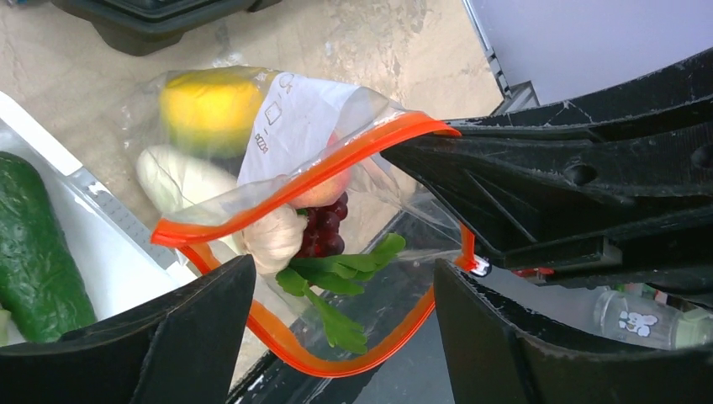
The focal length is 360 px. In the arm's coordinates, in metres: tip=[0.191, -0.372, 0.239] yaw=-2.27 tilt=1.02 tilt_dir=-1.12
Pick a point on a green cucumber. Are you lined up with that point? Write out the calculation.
Green cucumber: at (43, 294)
Spot straight below the gripper: (218, 239)
Gap right in the image ≈ -0.119 m
Gap up in the image ≈ -0.032 m
Image right, in the arm's axes = (cos(yaw), sin(yaw)) = (cos(-2.27), sin(-2.27)) = (-0.644, -0.765)
Image up, in the arm's axes = (-sin(yaw), cos(yaw)) = (0.765, -0.644)
Move = gap right * image right + gap up * image up = -0.119 * (-0.644, -0.765) + (-0.032) * (0.765, -0.644) = (0.052, 0.112) m
Target = tip + move = (0.191, -0.372) + (0.052, 0.112) = (0.243, -0.260) m
Distance to move = sqrt(0.052^2 + 0.112^2) = 0.123 m
Lined up (within 0.02 m)? 0.123 >= 0.02, so no
